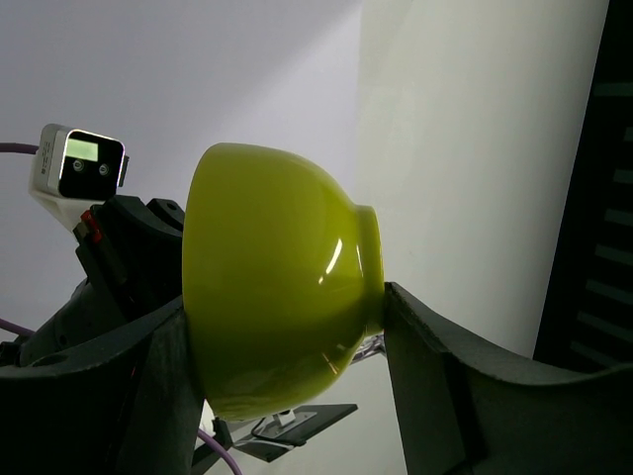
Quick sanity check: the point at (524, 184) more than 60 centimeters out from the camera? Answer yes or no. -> yes
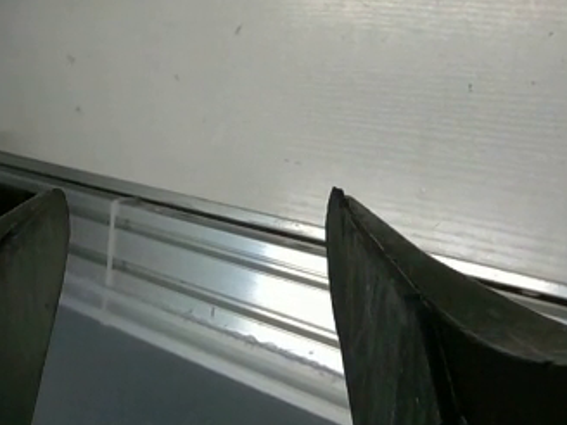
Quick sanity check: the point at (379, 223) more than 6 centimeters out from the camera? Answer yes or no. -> yes
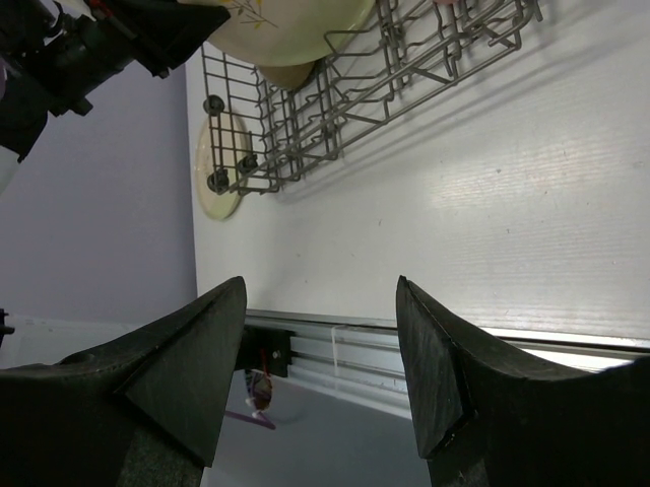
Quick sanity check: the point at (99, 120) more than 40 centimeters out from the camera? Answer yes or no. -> yes
